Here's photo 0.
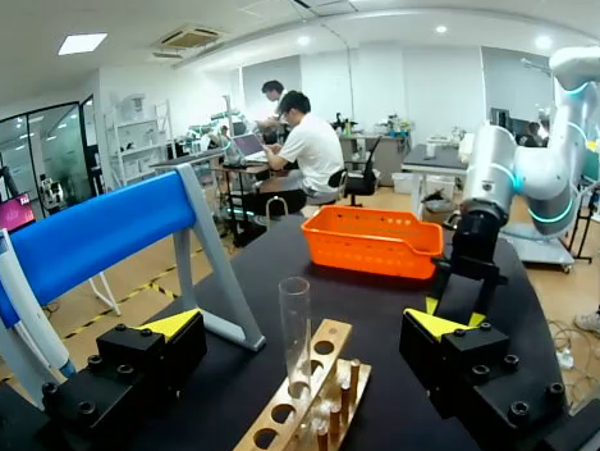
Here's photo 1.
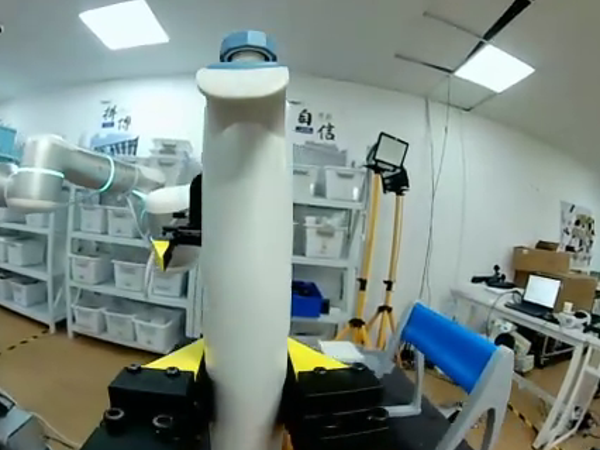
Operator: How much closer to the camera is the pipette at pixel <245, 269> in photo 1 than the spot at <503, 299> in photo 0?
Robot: 322 millimeters
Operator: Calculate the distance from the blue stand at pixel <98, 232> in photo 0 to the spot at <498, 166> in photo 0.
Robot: around 564 millimeters
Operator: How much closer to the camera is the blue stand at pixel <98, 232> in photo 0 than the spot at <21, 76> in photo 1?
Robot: 1677 millimeters
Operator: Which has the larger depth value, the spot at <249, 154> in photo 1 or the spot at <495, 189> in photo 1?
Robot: the spot at <495, 189> in photo 1
